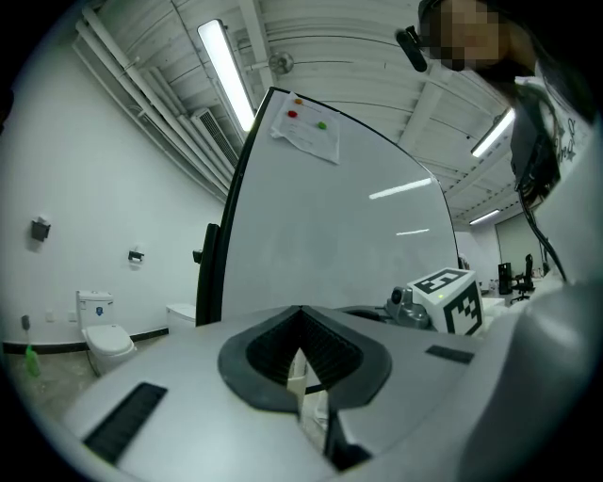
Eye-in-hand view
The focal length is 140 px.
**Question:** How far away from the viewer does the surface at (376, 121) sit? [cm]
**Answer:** From the lens, the surface at (376, 121) is about 142.2 cm away.

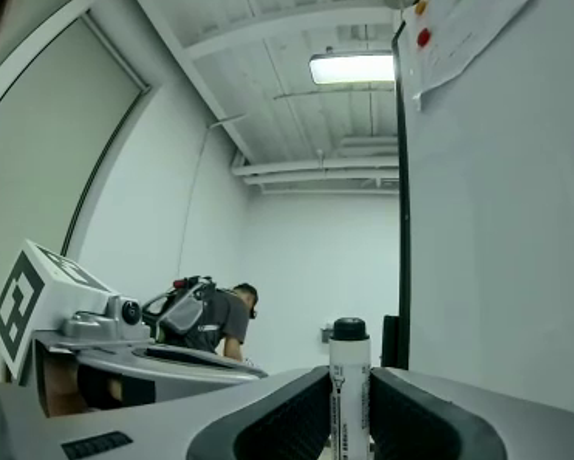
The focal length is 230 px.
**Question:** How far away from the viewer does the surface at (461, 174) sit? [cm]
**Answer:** From the lens, the surface at (461, 174) is about 16.3 cm away.

